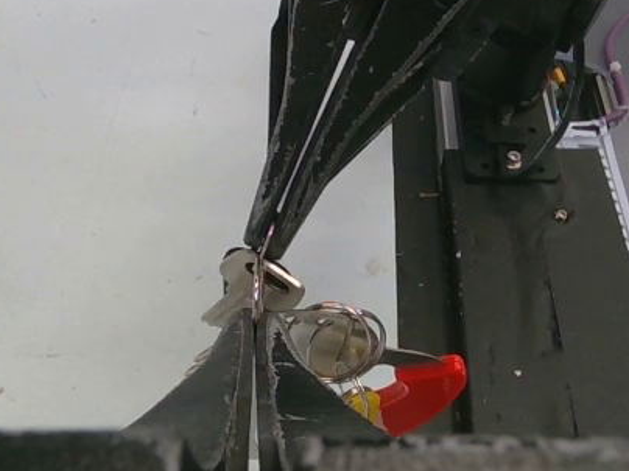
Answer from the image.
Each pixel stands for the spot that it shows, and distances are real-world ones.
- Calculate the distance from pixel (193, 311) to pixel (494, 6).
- 0.285 m
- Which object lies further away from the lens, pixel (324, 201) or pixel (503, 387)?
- Pixel (324, 201)
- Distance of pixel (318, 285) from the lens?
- 0.420 m
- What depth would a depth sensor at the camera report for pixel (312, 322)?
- 0.157 m
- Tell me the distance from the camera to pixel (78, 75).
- 0.532 m
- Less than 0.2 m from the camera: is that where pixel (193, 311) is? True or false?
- False
